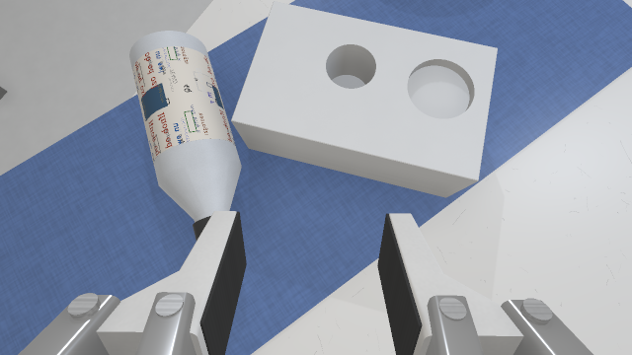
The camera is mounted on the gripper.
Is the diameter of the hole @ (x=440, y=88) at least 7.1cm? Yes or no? no
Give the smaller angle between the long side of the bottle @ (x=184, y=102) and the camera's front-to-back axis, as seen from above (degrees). 16
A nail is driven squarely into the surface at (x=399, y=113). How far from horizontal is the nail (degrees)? 90
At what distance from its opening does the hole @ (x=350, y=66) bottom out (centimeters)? 4.1
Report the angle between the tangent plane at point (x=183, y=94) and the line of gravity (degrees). 71
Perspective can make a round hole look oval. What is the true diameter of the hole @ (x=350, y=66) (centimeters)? 3.7
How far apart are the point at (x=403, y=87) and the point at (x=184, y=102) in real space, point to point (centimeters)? 15.8
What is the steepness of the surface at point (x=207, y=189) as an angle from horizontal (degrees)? 35
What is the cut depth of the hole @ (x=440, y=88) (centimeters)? 0.8
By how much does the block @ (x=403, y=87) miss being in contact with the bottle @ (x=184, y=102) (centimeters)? 0.6
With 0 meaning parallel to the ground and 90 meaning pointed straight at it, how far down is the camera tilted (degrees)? 75
